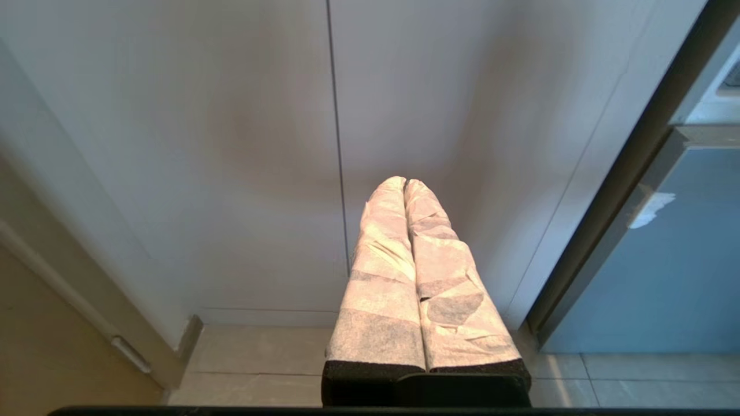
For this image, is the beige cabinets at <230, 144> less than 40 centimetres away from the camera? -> no
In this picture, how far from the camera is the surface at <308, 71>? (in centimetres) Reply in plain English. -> From the lens, the surface at <308, 71> is about 60.0 centimetres away.
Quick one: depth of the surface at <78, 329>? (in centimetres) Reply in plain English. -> In camera coordinates, the surface at <78, 329> has a depth of 72.7 centimetres.
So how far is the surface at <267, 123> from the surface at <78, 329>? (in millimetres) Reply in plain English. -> The surface at <267, 123> and the surface at <78, 329> are 536 millimetres apart.
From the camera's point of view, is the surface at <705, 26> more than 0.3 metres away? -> yes
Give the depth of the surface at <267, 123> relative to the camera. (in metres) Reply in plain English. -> The depth of the surface at <267, 123> is 0.670 metres.
